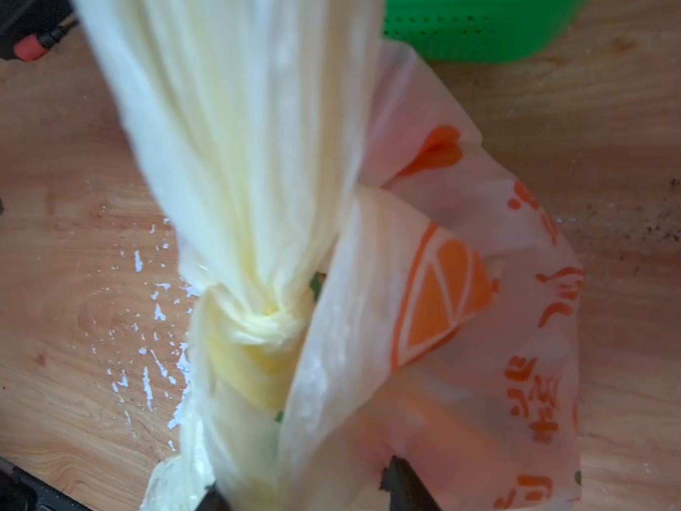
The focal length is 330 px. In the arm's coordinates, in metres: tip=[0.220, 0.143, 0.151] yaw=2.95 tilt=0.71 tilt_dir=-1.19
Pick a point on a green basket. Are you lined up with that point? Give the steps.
Green basket: pixel (494, 31)
Spot straight below the gripper: (313, 478)
Gap right in the picture ≈ 0.062 m
Gap up in the picture ≈ 0.181 m
Picture right, in the arm's axes = (cos(yaw), sin(yaw)) = (cos(2.95), sin(2.95)) = (-0.982, 0.190)
Picture up, in the arm's axes = (-sin(yaw), cos(yaw)) = (-0.190, -0.982)
Move = gap right × picture right + gap up × picture up = 0.062 × (-0.982, 0.190) + 0.181 × (-0.190, -0.982) = (-0.095, -0.166) m
New position = tip + move = (0.220, 0.143) + (-0.095, -0.166) = (0.125, -0.023) m
Length of the move = √((-0.095)² + (-0.166)²) = 0.191 m
Lined up (within 0.02 m)? 0.191 ≥ 0.02, so no
